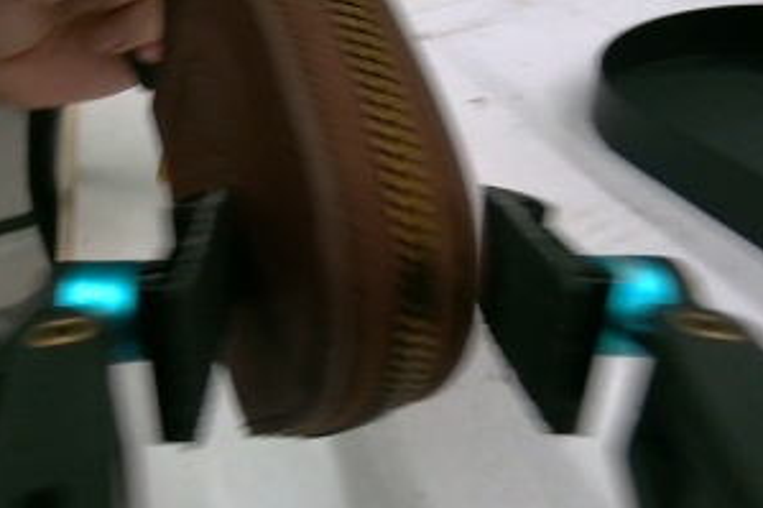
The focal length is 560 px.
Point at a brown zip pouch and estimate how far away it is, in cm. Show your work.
Position in the image: (302, 128)
Edge pixels: (232, 202), (447, 138)
Size in the image = sqrt((447 - 232)^2 + (202 - 138)^2) = 224 px
Actual size ≈ 3.9 cm
Depth = focal length * actual size / size in the image = 560 * 3.9 / 224 = 9.8 cm
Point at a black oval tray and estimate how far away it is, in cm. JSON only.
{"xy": [723, 82], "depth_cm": 31.9}
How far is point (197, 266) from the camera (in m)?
0.09
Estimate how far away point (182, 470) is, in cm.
19.4
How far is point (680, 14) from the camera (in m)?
0.33
